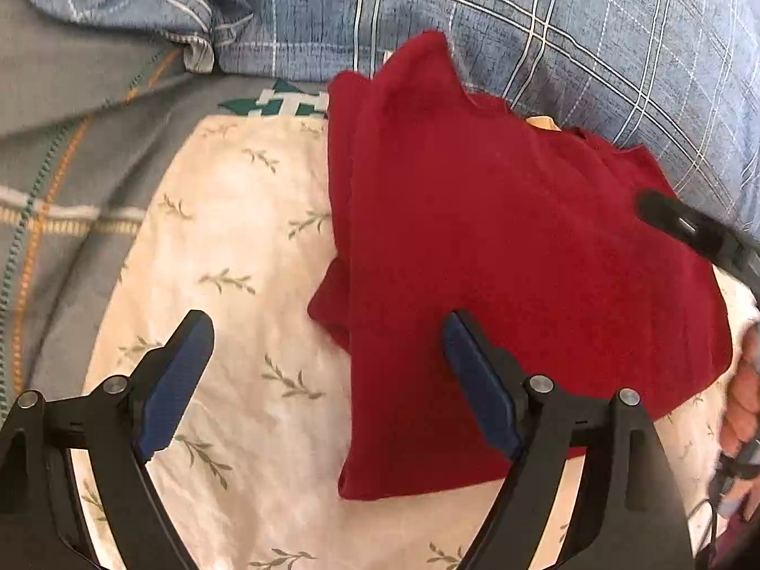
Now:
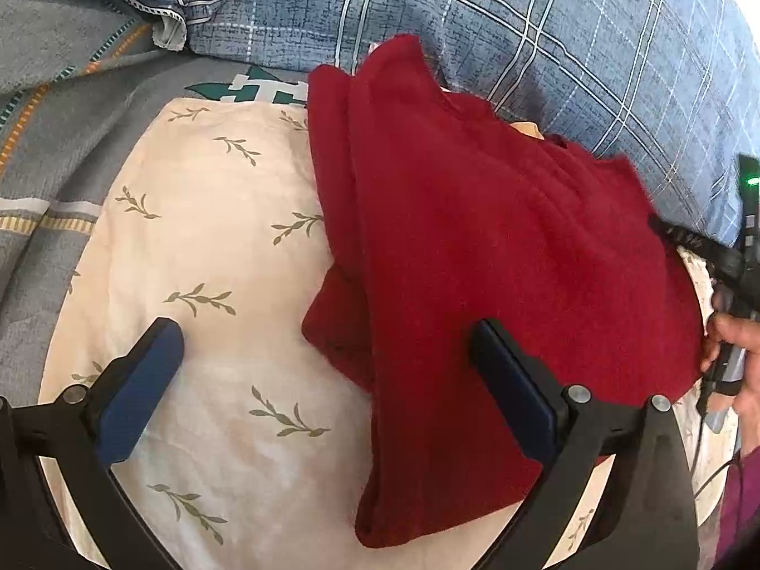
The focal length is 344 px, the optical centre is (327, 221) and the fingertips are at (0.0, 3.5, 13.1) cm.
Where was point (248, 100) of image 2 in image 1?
[273, 113]
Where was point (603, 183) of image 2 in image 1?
[618, 174]
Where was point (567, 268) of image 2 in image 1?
[573, 259]
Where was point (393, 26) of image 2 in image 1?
[403, 34]
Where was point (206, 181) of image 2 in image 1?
[233, 187]
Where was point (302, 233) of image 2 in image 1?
[313, 228]
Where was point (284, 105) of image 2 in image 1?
[304, 116]
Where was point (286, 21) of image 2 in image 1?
[305, 37]
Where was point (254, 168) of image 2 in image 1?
[274, 175]
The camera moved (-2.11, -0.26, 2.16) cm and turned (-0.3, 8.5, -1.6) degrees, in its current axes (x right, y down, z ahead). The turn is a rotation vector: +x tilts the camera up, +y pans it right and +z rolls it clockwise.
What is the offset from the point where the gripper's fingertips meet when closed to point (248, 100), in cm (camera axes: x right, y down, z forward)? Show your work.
Same point in image 1: (273, 113)
Lens distortion: too large to triangulate
Depth ≈ 21.2 cm
Right of the camera ≈ -5.2 cm
Down from the camera ≈ -7.9 cm
From the fingertips = (right, down, depth) - fingertips = (-5.2, -7.9, 21.2) - (0.0, 3.5, 13.1) = (-5.2, -11.4, 8.1) cm
Between the fingers? no
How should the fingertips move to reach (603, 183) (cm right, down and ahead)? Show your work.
Same point in image 1: (618, 174)
Lens distortion: too large to triangulate
Depth ≈ 22.3 cm
Right of the camera ≈ 23.6 cm
Down from the camera ≈ -3.2 cm
From the fingertips = (right, down, depth) - fingertips = (23.6, -3.2, 22.3) - (0.0, 3.5, 13.1) = (23.6, -6.7, 9.2) cm
Between the fingers? no
